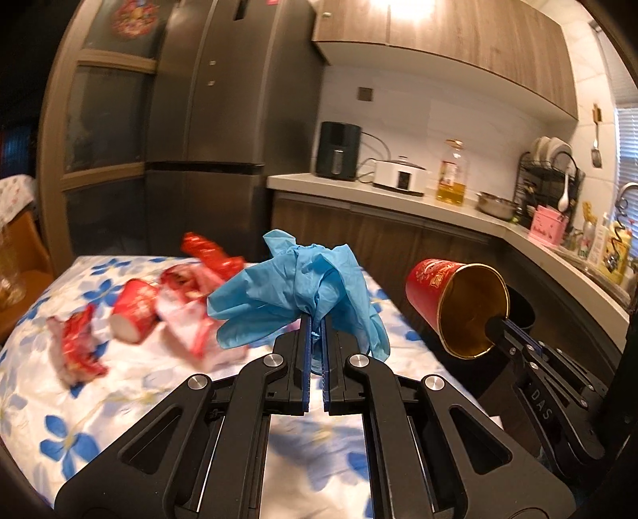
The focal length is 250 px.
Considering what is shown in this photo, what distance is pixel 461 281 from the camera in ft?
0.591

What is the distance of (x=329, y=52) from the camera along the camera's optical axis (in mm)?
983

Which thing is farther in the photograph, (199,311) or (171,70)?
(171,70)

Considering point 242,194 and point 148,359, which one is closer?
point 148,359

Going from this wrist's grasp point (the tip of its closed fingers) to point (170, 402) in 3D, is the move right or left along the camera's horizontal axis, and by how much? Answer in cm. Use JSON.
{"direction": "left", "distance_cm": 4.4}

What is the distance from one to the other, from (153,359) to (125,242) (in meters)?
1.196

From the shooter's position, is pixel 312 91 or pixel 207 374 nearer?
pixel 207 374

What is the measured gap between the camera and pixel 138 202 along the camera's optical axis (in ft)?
3.492

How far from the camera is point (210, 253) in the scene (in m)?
0.326

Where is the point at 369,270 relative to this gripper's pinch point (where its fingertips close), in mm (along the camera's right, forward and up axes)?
(215, 841, -31)

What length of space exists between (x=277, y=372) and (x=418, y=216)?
0.890 meters

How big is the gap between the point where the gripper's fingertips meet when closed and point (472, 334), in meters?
0.138

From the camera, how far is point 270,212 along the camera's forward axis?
1025mm

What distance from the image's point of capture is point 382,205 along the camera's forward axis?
33.98 inches

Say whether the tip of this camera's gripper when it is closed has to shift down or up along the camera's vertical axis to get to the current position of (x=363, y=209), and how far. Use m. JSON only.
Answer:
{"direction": "up", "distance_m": 0.203}

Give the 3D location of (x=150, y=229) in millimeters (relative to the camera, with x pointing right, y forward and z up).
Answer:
(-899, 1095, 135)

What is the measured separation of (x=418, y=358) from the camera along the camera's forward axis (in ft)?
1.059

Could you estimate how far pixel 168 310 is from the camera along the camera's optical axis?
247 millimetres

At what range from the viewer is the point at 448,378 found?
29.2 cm

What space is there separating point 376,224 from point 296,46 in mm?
872

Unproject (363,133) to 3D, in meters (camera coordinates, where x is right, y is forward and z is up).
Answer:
(0.274, 1.281, 0.705)

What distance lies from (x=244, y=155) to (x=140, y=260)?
541 millimetres

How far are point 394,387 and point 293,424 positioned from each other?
0.640 feet

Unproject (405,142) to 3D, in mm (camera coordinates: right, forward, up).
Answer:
(516, 1240, 649)

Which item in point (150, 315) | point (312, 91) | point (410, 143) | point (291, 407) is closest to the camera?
point (291, 407)

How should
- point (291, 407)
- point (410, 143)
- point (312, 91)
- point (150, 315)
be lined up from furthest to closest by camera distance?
point (410, 143), point (312, 91), point (150, 315), point (291, 407)

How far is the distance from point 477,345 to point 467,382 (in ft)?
0.905
